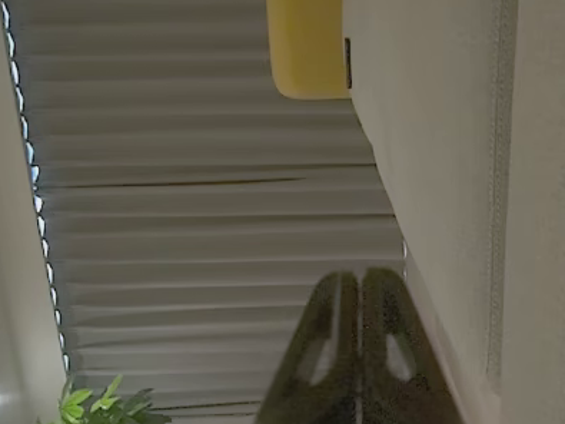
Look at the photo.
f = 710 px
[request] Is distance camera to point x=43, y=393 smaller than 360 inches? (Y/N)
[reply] Y
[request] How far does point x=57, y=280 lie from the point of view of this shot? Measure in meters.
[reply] Around 4.332 meters.
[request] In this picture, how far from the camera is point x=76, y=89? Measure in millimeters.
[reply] 3987 millimeters.
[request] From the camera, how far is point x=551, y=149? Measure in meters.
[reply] 0.314 meters or so.
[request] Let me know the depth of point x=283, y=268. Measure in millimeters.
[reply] Roughly 4218 millimeters.
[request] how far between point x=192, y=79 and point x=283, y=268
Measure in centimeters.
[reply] About 120.4 centimeters apart.
